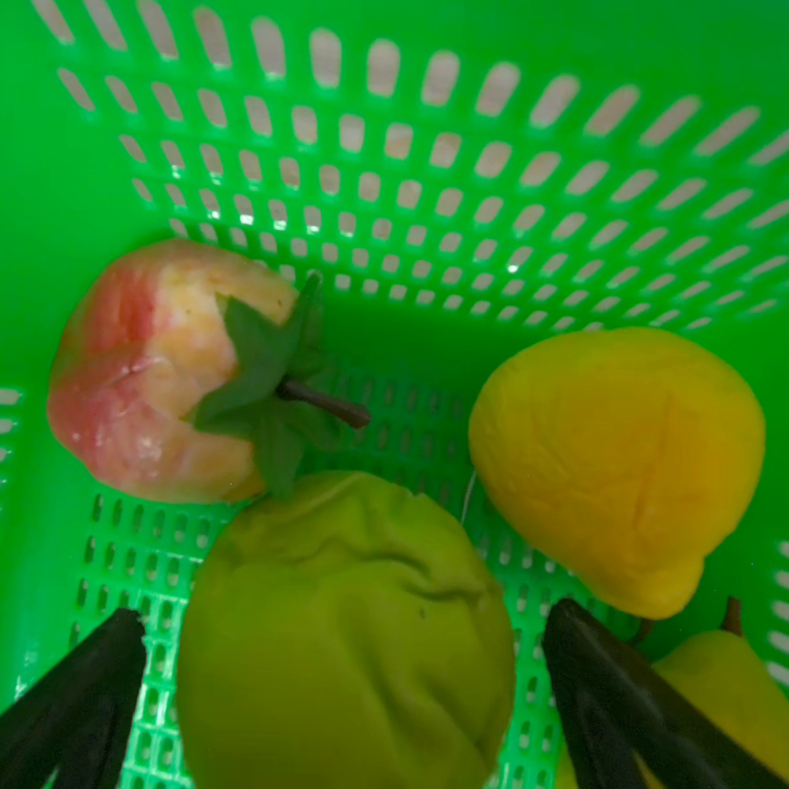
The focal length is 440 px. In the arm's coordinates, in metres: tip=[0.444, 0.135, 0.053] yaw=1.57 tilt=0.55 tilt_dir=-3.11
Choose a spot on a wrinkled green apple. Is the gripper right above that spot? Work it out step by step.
Wrinkled green apple: pixel (331, 580)
Going straight down, the gripper lands at: (339, 626)
Error right in the picture ≈ -0.001 m
Error up in the picture ≈ 0.016 m
Picture right, in the arm's axes = (cos(yaw), sin(yaw)) = (cos(1.57), sin(1.57)) = (0.001, 1.000)
Picture up, in the arm's axes = (-sin(yaw), cos(yaw)) = (-1.000, 0.001)
Move = error right · picture right + error up · picture up = -0.001 · (0.001, 1.000) + 0.016 · (-1.000, 0.001) = (-0.016, -0.001) m
Goal = tip + move = (0.444, 0.135) + (-0.016, -0.001) = (0.428, 0.134) m
Distance to move = √((-0.016)² + (-0.001)²) = 0.016 m
Lined up (within 0.02 m)? 0.016 < 0.02, so yes
